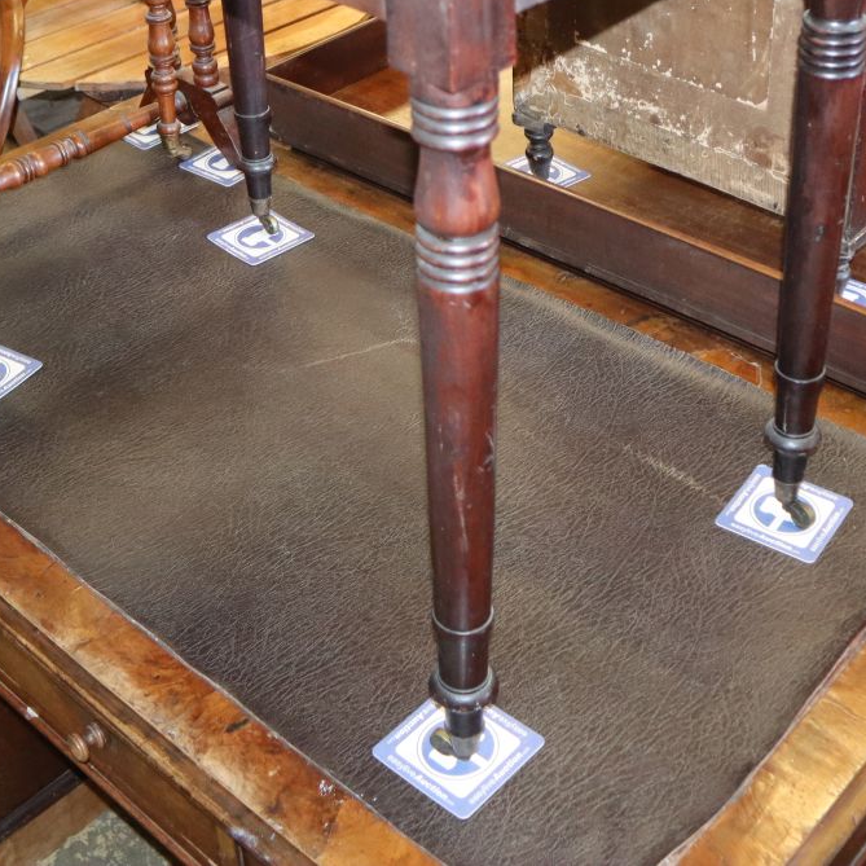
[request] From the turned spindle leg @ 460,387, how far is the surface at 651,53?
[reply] 84 centimetres
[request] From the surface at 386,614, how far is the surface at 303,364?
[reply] 43 centimetres
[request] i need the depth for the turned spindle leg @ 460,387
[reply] 173 centimetres
